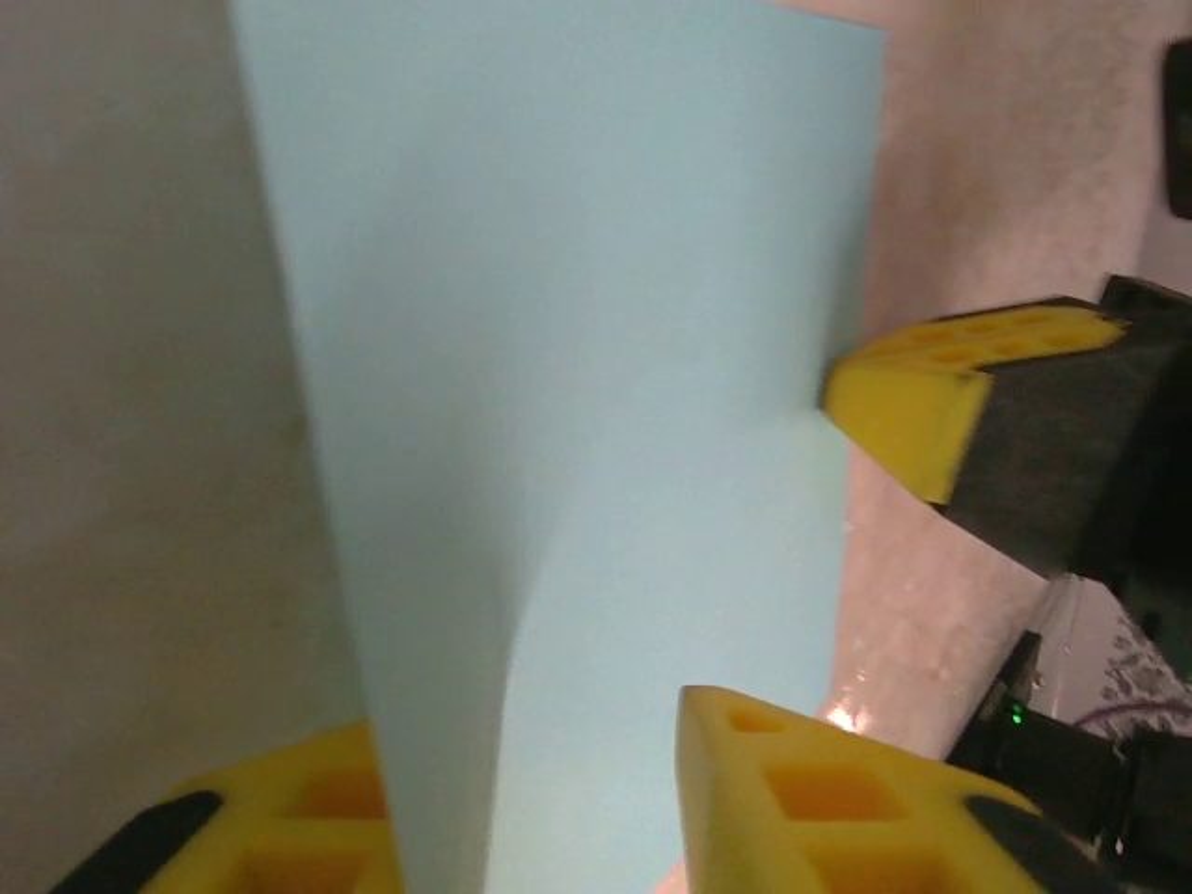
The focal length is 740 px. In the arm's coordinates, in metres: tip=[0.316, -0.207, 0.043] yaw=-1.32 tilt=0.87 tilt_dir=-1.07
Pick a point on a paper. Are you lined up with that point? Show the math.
Paper: pixel (572, 224)
Where the gripper would land, going straight down: (442, 640)
Gap right in the image ~ 0.027 m
Gap up in the image ~ 0.062 m
Image right, in the arm's axes = (cos(yaw), sin(yaw)) = (cos(-1.32), sin(-1.32)) = (0.248, -0.969)
Image up, in the arm's axes = (-sin(yaw), cos(yaw)) = (0.969, 0.248)
Move = gap right * image right + gap up * image up = 0.027 * (0.248, -0.969) + 0.062 * (0.969, 0.248) = (0.067, -0.011) m
Target = tip + move = (0.316, -0.207) + (0.067, -0.011) = (0.383, -0.218) m
Length of the move = sqrt(0.067**2 + (-0.011)**2) = 0.068 m
Lined up (within 0.02 m)? 0.068 >= 0.02, so no
